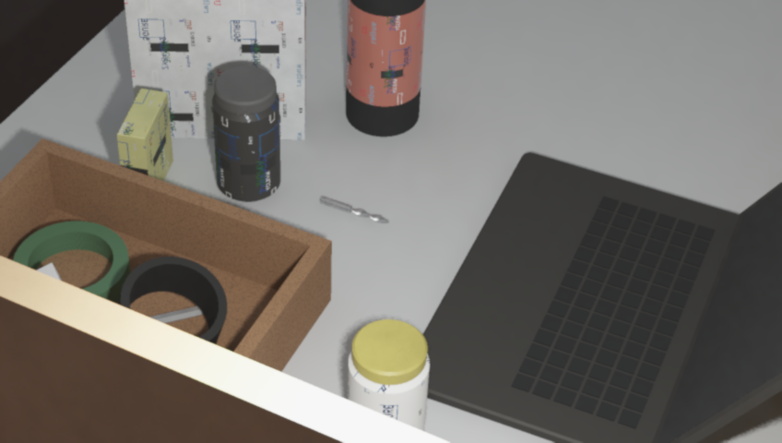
camera to the jar at x=246, y=133 distance pls
A) 7.7 feet B) 4.7 feet C) 12.7 feet
B
Estimate the distance between the camera and the surface at x=562, y=344.
A) 2.3 feet B) 4.5 feet
B
Estimate the distance between the camera and the surface at x=474, y=391.
A) 4.4 feet B) 7.1 feet
A
Tell me if the box at x=147, y=136 is nearer to the camera than 6 feet.
A) No B) Yes
B
Say the depth of the surface at x=625, y=329.
A) 21.4 feet B) 4.6 feet C) 46.5 feet D) 9.9 feet
B
